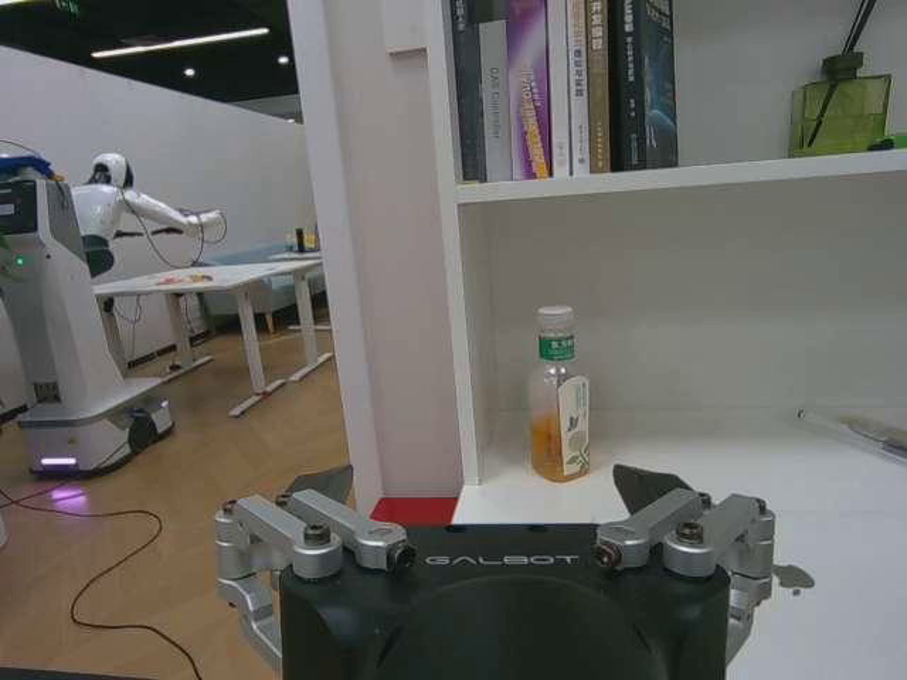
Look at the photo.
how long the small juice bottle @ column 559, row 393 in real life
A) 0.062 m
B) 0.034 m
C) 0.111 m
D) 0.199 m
D
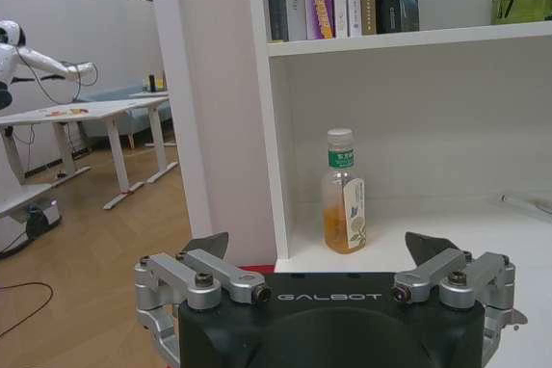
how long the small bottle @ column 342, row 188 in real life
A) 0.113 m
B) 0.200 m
B
